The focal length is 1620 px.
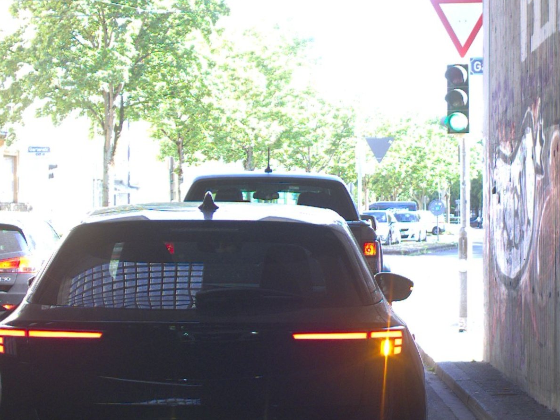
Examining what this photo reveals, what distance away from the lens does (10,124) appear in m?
58.0

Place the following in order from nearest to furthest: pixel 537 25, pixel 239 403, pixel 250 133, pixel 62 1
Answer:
1. pixel 239 403
2. pixel 537 25
3. pixel 62 1
4. pixel 250 133

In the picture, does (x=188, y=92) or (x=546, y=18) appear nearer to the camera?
(x=546, y=18)

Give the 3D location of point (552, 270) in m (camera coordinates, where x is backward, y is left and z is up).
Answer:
(-11.91, -2.01, -0.44)

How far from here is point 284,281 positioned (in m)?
6.08

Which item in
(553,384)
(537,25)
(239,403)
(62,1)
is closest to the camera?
(239,403)

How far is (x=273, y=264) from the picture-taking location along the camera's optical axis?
5.79 m

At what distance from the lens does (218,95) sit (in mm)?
59751

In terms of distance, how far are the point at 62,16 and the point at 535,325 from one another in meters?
44.7

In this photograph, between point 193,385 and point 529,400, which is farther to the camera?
point 529,400

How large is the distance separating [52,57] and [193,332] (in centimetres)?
5225

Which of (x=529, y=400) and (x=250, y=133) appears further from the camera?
(x=250, y=133)

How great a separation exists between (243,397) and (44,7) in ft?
181

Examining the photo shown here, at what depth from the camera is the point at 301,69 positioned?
7556 cm

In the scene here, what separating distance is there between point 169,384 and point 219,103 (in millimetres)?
54875

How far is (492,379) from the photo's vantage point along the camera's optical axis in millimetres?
13592

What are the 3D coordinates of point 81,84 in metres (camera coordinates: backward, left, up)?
(-53.53, 6.50, 4.10)

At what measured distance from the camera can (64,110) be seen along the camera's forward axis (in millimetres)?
60469

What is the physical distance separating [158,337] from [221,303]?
10.5 inches

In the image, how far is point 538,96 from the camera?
1262 centimetres

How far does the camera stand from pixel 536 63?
12672mm

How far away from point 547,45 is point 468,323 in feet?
28.5

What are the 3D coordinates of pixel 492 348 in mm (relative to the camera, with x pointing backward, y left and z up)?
(-16660, -2199, -1424)
